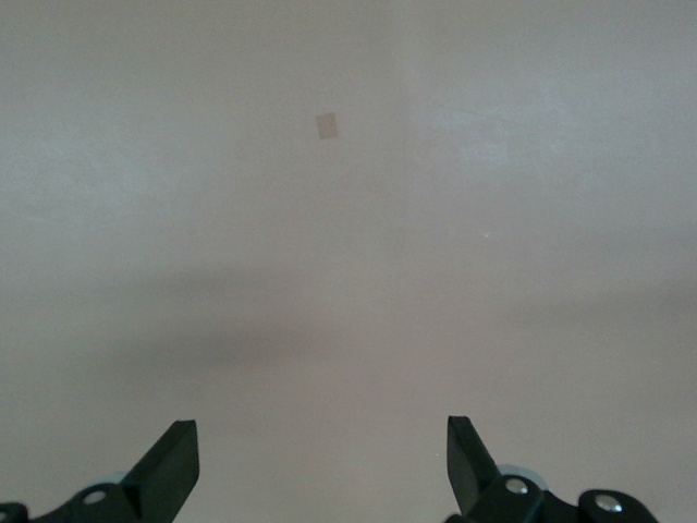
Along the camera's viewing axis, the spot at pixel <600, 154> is 511 millimeters out.
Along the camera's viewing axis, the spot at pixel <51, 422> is 576 millimeters out.
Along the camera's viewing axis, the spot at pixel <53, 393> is 568 millimeters out.
